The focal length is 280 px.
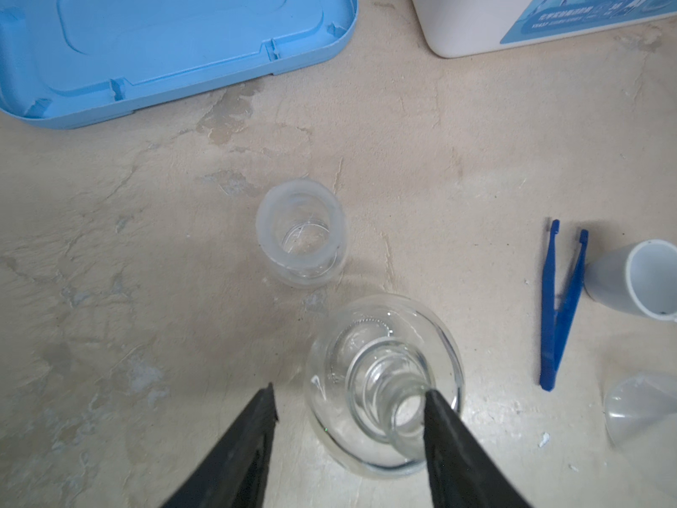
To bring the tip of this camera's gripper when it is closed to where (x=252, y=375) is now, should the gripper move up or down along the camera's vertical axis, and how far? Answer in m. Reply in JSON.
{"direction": "down", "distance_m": 0.021}

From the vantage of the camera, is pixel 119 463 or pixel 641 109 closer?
pixel 119 463

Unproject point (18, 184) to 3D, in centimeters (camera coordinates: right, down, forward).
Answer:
(-20.4, -4.2, 18.7)

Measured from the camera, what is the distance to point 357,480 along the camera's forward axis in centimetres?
17.4

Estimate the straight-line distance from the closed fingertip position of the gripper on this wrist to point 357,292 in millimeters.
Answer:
97

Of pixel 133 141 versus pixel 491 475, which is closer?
pixel 491 475

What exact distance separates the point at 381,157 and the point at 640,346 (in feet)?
0.721

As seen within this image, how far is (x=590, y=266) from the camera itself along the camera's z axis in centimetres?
19.3

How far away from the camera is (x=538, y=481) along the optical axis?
0.587 feet

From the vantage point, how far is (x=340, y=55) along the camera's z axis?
21.0 cm

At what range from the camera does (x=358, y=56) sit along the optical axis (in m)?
0.211

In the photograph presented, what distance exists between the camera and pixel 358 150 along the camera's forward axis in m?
0.201

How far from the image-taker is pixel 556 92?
216 mm

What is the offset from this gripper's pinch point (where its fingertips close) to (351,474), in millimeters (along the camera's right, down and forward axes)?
(6, 75, 79)

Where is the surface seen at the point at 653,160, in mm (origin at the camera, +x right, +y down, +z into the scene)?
(248, -69, 213)

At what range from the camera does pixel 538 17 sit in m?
0.184

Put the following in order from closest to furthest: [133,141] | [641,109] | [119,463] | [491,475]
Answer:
[491,475] → [119,463] → [133,141] → [641,109]

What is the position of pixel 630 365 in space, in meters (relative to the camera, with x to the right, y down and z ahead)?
(0.201, 0.072, 0.191)

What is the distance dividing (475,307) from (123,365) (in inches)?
8.81

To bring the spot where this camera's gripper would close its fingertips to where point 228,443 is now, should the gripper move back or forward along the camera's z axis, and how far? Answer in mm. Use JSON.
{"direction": "back", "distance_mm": 22}

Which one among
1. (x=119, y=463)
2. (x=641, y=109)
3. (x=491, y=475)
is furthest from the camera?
(x=641, y=109)

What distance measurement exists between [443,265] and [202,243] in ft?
0.528

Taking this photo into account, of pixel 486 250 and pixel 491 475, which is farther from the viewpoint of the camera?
pixel 486 250

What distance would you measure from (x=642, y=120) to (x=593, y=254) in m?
0.118

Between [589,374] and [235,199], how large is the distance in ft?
0.865

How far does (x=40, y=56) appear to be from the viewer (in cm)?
19.3

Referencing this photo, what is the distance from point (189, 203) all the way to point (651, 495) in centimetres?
34.8
